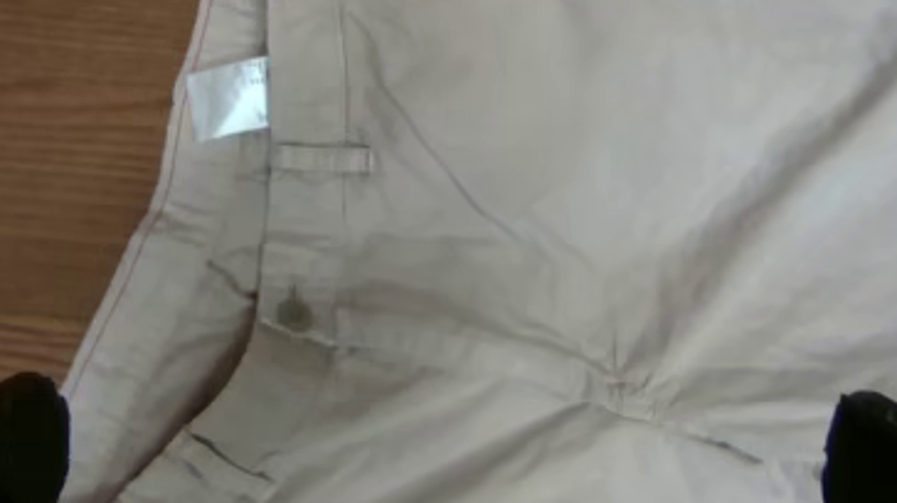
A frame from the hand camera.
For the next grasp on the shorts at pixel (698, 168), shift left or shift right?
(A) right
(B) left
Answer: (A) right
How far forward, along the gripper's axis, is the shorts from the tips of the jaws?
(A) 31.7 cm
(B) 14.6 cm
(C) 68.6 cm
Answer: (A) 31.7 cm
